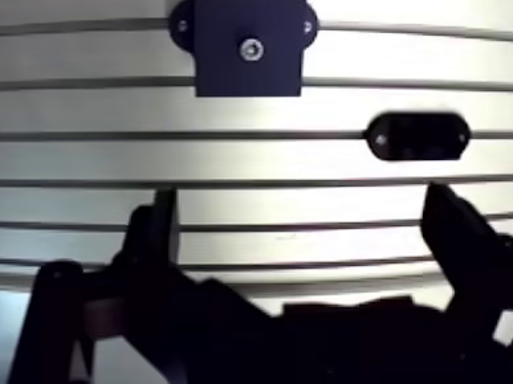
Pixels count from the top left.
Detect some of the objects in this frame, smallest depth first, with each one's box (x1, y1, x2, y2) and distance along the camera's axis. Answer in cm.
silver bolt: [240, 38, 265, 62], 33.7 cm
black oval plastic part: [366, 113, 471, 162], 43.1 cm

